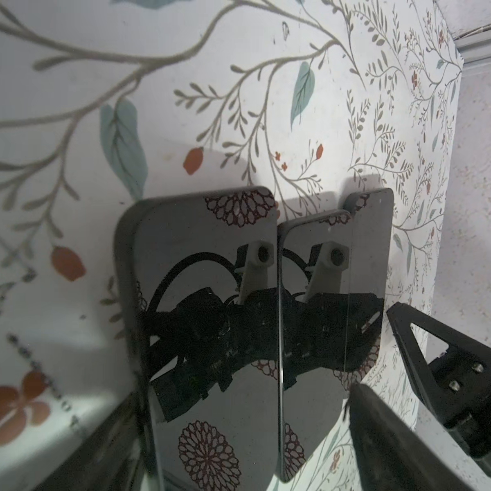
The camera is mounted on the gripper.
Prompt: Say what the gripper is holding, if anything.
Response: The gripper does not appear to be holding anything.

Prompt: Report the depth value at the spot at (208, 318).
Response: Somewhere near 0.096 metres.

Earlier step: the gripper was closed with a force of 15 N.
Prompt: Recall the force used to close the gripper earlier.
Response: The gripper was closed with a force of 15 N.

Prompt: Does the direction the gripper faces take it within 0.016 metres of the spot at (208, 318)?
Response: nope

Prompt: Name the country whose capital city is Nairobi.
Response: Nairobi is the capital of Kenya.

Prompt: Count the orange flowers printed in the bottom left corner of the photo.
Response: Just one.

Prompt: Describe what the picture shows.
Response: Shiny, mirror-like panels with rounded corners are on a white surface printed with branches, leaves and flowers, with dark gripper parts in view and reflected in the panels.

